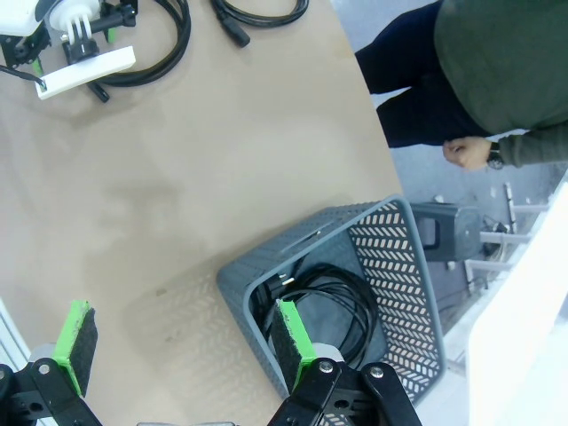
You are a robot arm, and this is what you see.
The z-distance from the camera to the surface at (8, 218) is 33.3 cm.
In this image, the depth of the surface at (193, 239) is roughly 38.0 cm.
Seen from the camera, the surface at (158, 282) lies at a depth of 37.8 cm.
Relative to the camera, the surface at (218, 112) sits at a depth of 38.4 cm.
